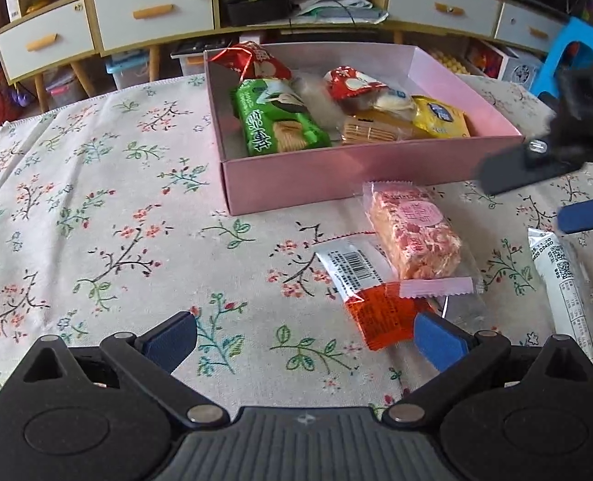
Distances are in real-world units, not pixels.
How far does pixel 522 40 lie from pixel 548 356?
147.6 cm

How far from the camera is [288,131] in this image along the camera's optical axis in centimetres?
21.1

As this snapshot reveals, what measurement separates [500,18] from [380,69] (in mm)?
1050

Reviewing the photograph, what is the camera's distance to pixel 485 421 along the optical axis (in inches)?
2.06

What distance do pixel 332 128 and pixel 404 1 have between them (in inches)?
36.79

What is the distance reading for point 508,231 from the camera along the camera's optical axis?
0.219 m

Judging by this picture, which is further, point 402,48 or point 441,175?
point 402,48

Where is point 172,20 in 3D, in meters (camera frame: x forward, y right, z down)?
(0.792, -0.365, -0.633)

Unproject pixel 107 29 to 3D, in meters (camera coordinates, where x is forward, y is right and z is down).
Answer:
(0.748, -0.560, -0.618)

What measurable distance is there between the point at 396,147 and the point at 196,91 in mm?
226

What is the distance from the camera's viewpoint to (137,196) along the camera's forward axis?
0.743 ft

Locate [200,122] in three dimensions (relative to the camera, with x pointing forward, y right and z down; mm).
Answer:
(285, -87, -106)

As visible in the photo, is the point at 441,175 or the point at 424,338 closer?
the point at 424,338

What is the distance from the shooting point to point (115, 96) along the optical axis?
0.320m

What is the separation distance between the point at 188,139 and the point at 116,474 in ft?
0.874

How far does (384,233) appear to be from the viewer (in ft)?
0.615

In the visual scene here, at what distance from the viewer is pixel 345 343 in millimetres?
165

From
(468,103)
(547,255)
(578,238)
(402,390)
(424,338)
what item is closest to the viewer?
(424,338)

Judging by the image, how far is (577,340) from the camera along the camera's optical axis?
13.4 centimetres

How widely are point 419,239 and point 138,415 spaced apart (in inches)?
5.72

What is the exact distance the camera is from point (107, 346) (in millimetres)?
82

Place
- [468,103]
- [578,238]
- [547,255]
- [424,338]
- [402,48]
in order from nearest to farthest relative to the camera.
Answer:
[424,338]
[547,255]
[578,238]
[468,103]
[402,48]

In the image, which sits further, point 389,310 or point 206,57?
point 206,57
